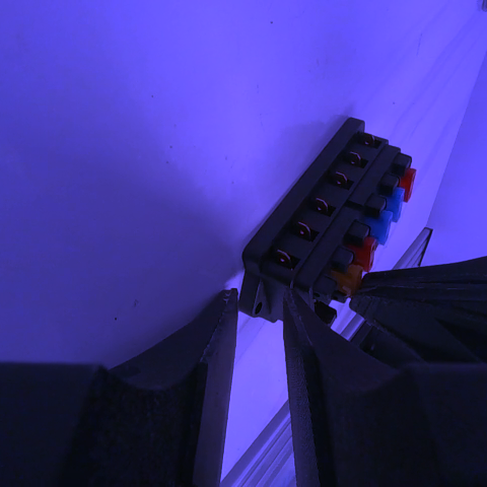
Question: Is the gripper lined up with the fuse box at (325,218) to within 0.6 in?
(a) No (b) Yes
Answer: (a)

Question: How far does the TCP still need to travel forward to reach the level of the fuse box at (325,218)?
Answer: 1 in

